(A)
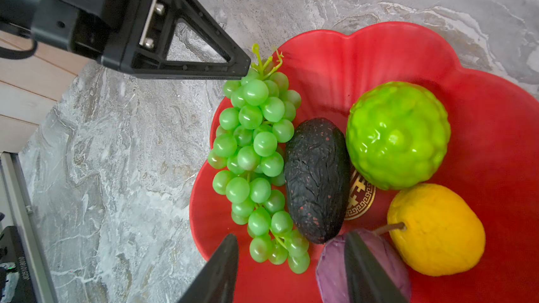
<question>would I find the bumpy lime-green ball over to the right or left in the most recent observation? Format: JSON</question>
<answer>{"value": "right"}</answer>
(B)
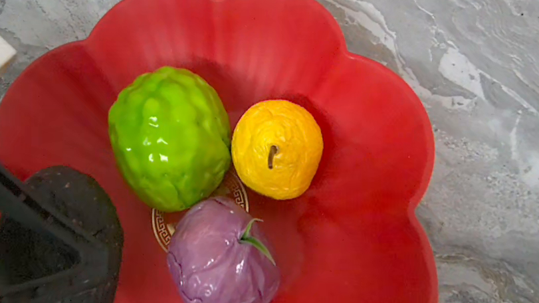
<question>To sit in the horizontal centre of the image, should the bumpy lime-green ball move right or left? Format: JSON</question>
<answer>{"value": "right"}</answer>
